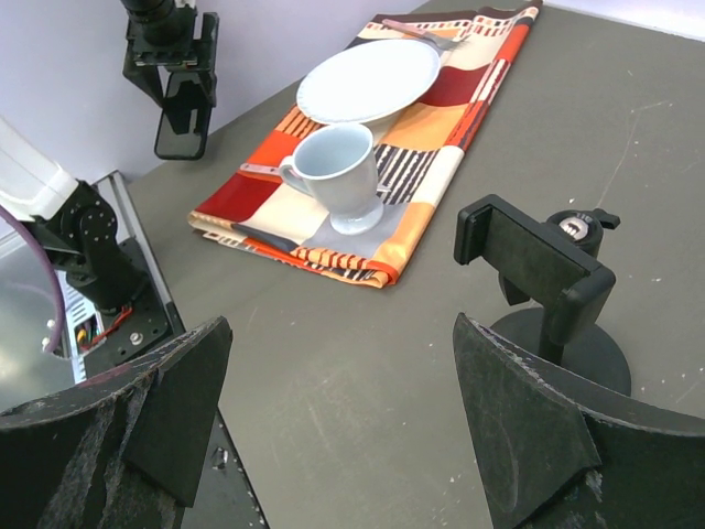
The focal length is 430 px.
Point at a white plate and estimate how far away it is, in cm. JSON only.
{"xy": [372, 79], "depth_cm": 64.1}
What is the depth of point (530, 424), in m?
0.09
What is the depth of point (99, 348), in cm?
48.6
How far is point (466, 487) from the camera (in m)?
0.31
